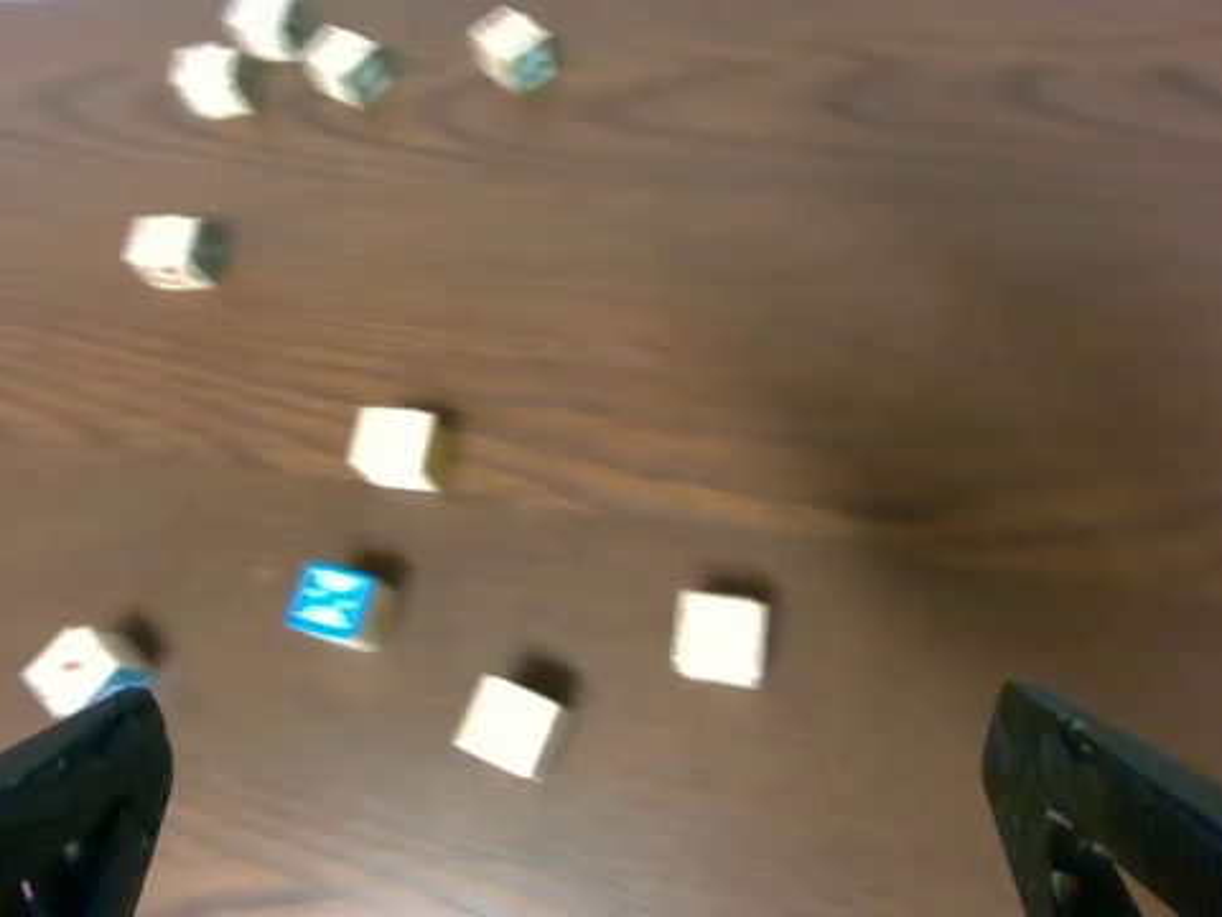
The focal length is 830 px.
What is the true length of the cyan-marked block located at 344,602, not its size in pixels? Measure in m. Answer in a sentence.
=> The span of the cyan-marked block located at 344,602 along its longest direction is 0.044 meters.
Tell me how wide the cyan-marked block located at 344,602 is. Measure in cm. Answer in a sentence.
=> The span of the cyan-marked block located at 344,602 from edge to edge is 3.1 centimeters.
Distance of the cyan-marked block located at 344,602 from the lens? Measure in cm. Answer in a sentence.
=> The z-distance from the camera to the cyan-marked block located at 344,602 is 35.5 centimeters.
